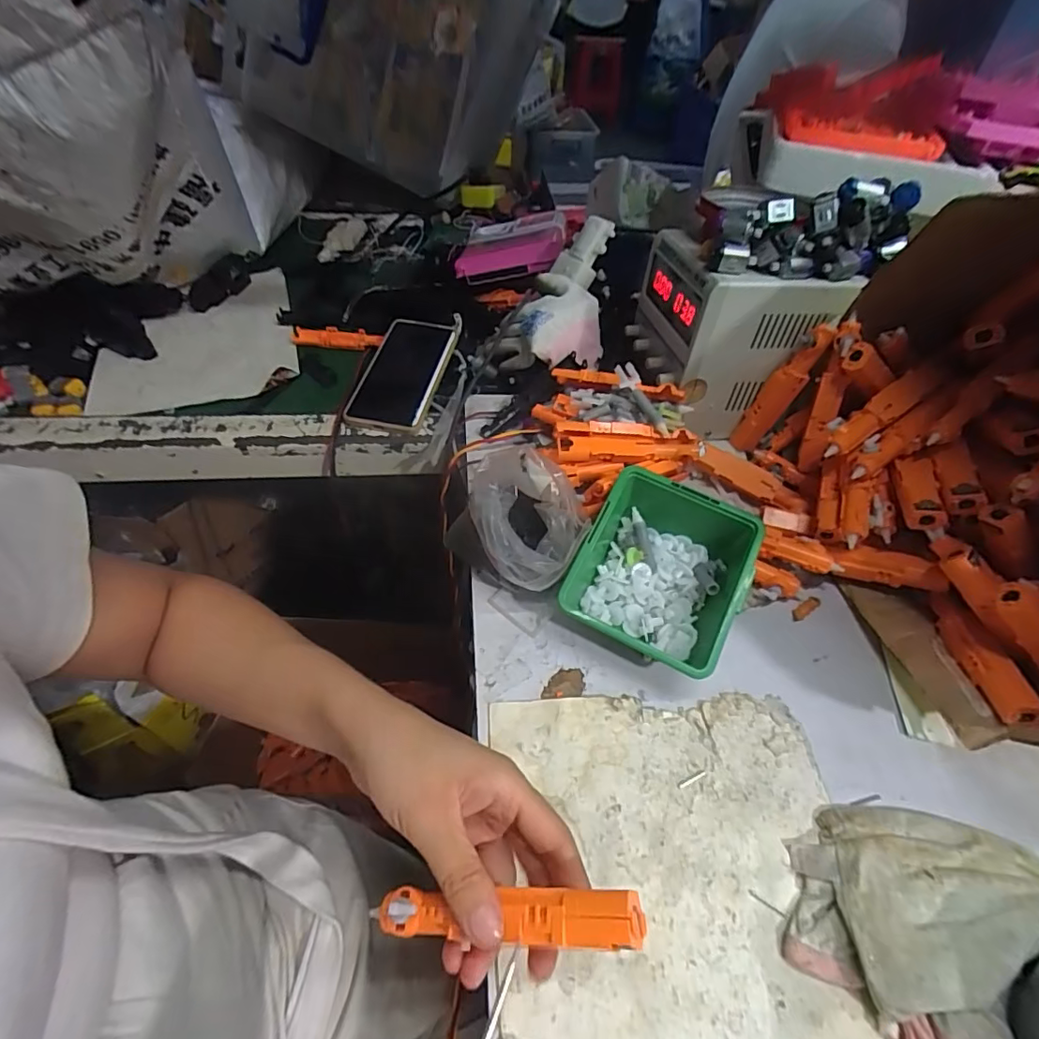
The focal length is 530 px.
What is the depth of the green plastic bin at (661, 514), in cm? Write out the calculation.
Opposite edges: (585, 536), (740, 609)
Physical size ≈ 12.5 cm
Size in the image = √((740 - 585)² + (609 - 536)²) = 171 px
Depth = focal length × physical size / size in the image = 530 × 12.5 / 171 = 38.7 cm
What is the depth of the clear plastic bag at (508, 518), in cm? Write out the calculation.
Opposite edges: (550, 459), (492, 575)
Physical size ≈ 9.6 cm
Size in the image = √((550 - 492)² + (575 - 459)²) = 130 px
Depth = focal length × physical size / size in the image = 530 × 9.6 / 130 = 39.1 cm
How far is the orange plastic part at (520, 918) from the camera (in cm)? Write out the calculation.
Opposite edges: (377, 913), (646, 921)
Physical size ≈ 11.6 cm
Size in the image = √((646 - 377)² + (921 - 913)²) = 269 px
Depth = focal length × physical size / size in the image = 530 × 11.6 / 269 = 22.9 cm
